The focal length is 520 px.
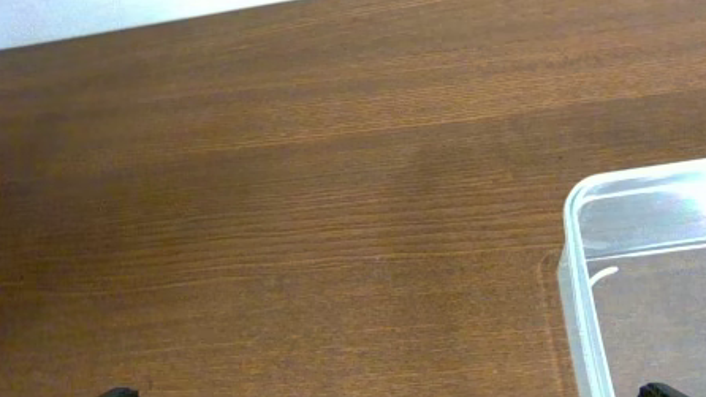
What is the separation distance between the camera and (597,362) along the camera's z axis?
0.663ft

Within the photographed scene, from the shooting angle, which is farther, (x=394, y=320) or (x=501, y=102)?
(x=501, y=102)

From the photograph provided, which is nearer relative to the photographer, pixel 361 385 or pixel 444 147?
pixel 361 385

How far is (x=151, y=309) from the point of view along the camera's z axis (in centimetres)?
36.8

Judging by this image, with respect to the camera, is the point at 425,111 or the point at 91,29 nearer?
the point at 425,111

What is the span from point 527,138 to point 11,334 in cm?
39.8

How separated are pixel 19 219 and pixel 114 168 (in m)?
0.085

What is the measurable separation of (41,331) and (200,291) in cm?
12.1

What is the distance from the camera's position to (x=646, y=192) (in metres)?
0.239

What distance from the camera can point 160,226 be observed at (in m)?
0.396

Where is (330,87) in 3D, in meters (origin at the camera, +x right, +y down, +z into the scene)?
(-0.017, -0.088, 0.420)

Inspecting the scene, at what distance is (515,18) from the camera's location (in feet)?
1.349

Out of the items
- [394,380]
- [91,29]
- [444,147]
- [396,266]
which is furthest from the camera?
[91,29]

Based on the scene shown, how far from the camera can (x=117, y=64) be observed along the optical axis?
482 mm

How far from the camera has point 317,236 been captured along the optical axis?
36.5 cm

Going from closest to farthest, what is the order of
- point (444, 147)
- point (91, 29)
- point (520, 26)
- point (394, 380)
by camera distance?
1. point (394, 380)
2. point (444, 147)
3. point (520, 26)
4. point (91, 29)

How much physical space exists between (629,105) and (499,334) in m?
0.192

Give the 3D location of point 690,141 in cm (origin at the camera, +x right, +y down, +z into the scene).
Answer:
(23.1, -3.9, 33.5)

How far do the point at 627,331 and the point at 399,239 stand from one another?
0.154 meters

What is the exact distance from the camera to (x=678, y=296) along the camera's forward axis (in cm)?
29.3

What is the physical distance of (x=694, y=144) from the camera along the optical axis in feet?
1.094

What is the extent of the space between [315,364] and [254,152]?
0.562 ft

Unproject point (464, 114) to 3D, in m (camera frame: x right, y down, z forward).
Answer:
(0.084, -0.062, 0.382)
